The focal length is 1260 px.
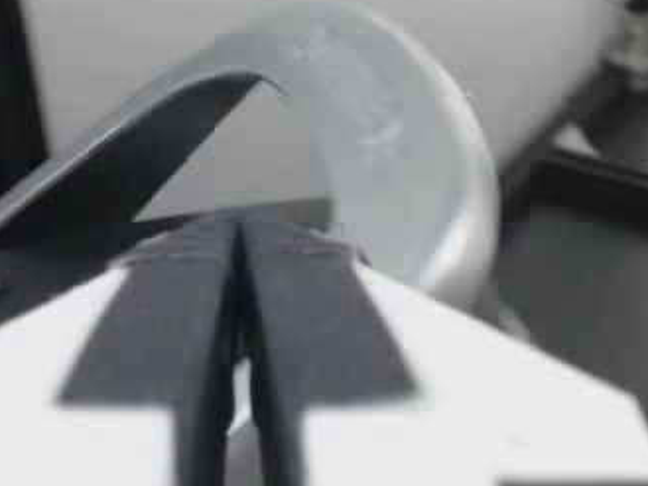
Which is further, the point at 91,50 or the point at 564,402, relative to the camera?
the point at 91,50

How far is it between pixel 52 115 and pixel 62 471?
14.68 inches

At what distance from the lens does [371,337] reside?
82mm

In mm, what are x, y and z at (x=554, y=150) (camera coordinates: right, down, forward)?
(132, -53, 728)

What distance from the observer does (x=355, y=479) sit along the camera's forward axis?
0.063m

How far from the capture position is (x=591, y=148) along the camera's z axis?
0.743m

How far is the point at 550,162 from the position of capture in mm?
717

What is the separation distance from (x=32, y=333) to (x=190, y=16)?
1.304 feet

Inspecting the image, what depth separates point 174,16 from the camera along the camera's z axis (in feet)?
1.510

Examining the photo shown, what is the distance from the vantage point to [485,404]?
7.1cm

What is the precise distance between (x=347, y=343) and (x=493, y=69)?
62.1cm

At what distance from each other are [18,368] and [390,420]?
0.077ft

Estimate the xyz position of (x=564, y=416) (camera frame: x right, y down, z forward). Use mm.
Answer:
(13, 9, 70)

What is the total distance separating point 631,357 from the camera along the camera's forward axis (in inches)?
23.75

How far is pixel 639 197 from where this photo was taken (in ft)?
2.276

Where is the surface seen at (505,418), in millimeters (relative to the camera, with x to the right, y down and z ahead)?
(10, 10, 69)

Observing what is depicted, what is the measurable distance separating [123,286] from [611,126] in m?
0.709

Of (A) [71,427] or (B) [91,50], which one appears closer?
(A) [71,427]

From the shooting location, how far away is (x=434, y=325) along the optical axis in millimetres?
85
